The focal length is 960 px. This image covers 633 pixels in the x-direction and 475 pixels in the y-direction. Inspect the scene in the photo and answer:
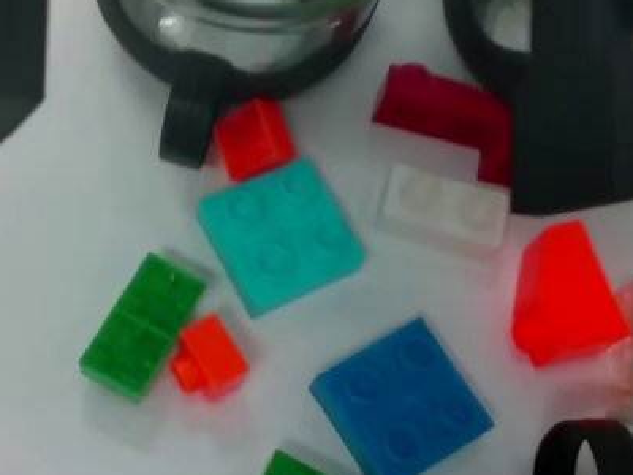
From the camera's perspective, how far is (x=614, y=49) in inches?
6.18

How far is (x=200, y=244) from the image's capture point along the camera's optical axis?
24.2 centimetres

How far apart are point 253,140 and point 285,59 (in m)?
0.02

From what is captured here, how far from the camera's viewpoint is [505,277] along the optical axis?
253 mm

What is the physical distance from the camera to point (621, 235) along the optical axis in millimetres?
265

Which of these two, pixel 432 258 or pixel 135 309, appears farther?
pixel 432 258

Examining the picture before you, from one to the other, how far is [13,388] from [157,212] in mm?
56

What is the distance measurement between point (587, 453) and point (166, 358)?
10.5cm

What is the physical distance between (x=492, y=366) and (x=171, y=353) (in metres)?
0.08

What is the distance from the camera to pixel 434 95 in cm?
25.5

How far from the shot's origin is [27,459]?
0.21 meters

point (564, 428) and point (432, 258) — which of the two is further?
point (432, 258)

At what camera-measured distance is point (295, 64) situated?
0.770 feet

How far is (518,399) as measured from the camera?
0.24 meters

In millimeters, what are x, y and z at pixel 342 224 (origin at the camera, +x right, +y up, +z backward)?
(7, 3, -244)

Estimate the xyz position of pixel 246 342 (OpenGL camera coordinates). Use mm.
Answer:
(-17, -26, -234)

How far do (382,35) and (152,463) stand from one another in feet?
0.45

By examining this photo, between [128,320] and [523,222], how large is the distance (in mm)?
109

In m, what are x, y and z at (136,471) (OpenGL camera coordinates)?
(-0.041, -0.054, -0.217)

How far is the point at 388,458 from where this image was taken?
0.22 metres
